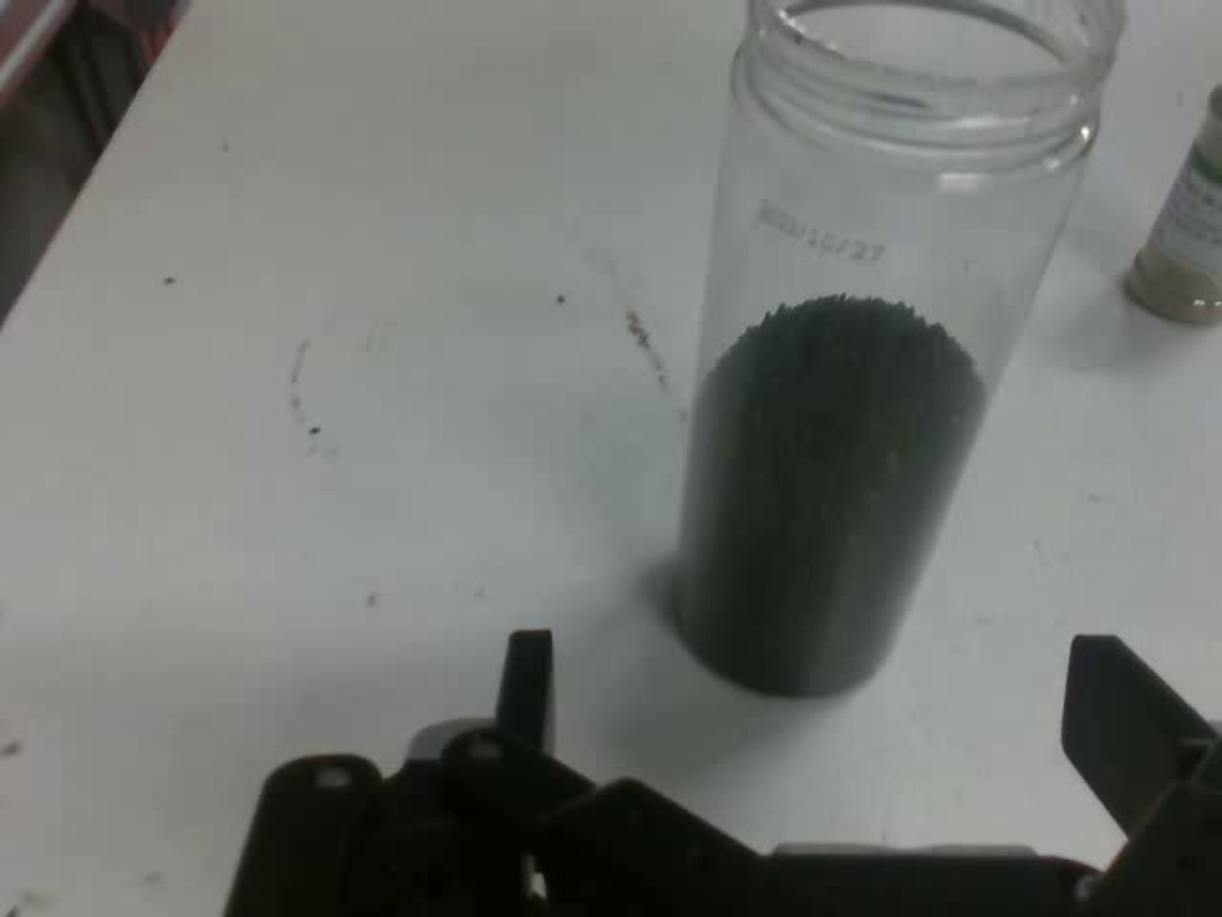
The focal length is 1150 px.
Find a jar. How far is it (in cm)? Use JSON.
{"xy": [867, 365], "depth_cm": 21.7}
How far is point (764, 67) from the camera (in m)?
0.19
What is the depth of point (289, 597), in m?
0.32
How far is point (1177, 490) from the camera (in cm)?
35.9
